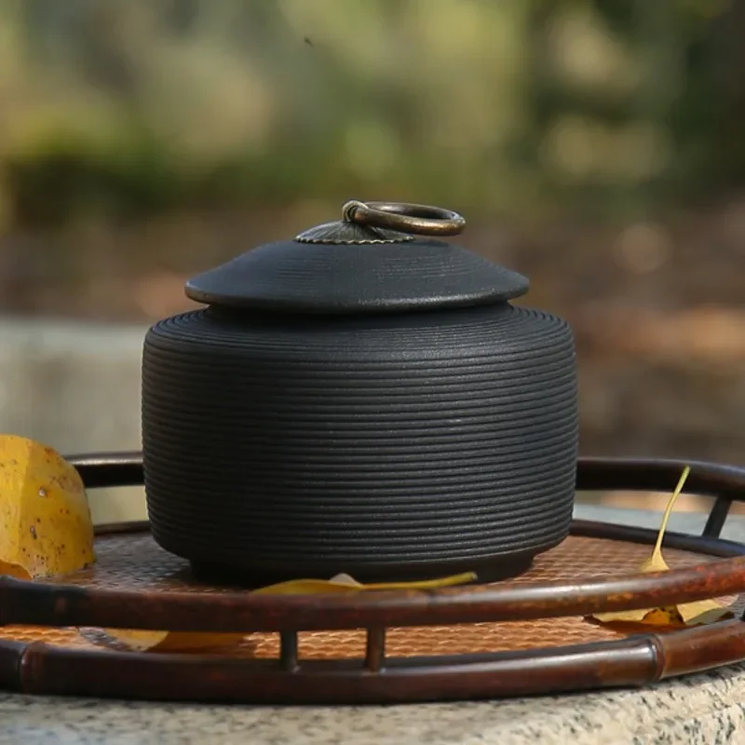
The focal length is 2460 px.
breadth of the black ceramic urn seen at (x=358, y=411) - 108mm
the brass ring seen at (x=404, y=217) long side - 32mm
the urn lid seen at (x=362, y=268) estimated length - 86mm
